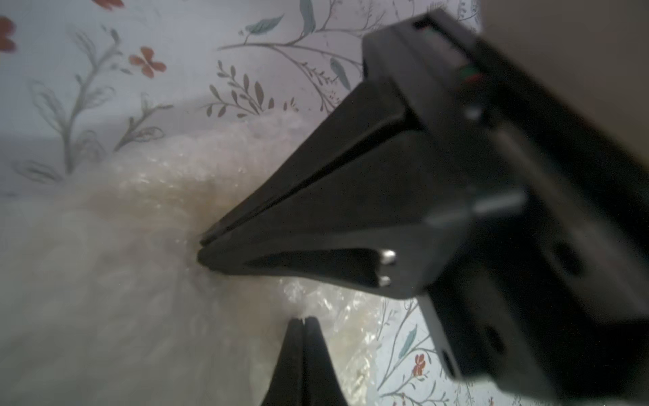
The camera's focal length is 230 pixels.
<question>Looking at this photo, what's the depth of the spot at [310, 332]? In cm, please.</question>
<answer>about 8.2cm</answer>
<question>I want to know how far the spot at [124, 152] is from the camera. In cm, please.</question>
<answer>about 8.7cm</answer>
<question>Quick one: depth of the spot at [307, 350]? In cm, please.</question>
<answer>about 7.4cm</answer>
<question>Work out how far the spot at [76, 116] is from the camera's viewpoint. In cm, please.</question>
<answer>about 8.1cm</answer>
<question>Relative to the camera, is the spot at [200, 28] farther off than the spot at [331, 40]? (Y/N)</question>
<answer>N</answer>
